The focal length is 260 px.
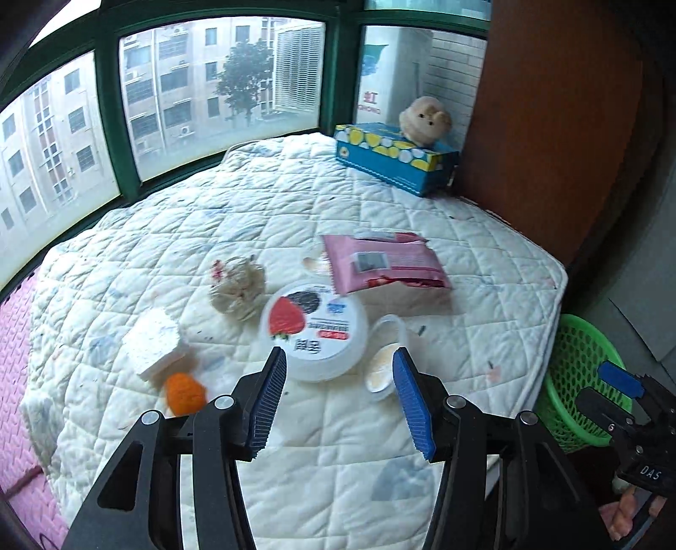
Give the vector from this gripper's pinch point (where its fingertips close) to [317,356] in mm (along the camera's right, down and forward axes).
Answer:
(-14, 17, 62)

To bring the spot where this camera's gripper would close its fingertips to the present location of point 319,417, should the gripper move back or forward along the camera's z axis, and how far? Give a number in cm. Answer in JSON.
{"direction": "forward", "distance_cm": 6.1}

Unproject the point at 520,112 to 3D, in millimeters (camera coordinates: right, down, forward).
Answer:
(317, -302, 286)

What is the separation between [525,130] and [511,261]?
9.48 inches

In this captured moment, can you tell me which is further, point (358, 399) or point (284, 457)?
point (358, 399)

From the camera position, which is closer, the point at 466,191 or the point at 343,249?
the point at 343,249

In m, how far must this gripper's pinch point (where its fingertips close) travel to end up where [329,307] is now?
0.092

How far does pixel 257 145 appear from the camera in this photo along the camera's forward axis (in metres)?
0.554

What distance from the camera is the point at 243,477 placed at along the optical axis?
15.1 cm

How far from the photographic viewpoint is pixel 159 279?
0.279 meters

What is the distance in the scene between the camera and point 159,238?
1.096 ft

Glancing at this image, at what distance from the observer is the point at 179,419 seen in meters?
0.069

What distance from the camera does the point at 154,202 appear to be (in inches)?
16.18

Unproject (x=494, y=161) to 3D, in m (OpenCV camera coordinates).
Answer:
(0.294, -0.236, 0.379)

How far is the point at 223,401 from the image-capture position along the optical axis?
7.3 centimetres

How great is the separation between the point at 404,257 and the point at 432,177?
0.263 metres

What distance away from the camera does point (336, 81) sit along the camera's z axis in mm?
590

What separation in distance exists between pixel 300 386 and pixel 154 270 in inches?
9.95

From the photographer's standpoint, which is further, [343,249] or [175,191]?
[175,191]

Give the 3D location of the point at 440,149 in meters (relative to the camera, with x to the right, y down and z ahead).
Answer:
(0.196, -0.264, 0.419)

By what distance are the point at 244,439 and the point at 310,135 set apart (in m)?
0.749

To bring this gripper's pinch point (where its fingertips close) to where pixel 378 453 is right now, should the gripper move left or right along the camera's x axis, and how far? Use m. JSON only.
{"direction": "right", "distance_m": 0.033}

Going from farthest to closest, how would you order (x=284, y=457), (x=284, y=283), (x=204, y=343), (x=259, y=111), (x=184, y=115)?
(x=259, y=111)
(x=184, y=115)
(x=284, y=283)
(x=204, y=343)
(x=284, y=457)

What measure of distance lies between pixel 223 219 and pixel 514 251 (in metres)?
0.479

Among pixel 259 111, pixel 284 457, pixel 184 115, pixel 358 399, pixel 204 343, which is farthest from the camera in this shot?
pixel 259 111

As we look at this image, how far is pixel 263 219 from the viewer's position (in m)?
0.370

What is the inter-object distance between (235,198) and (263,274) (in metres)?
0.236
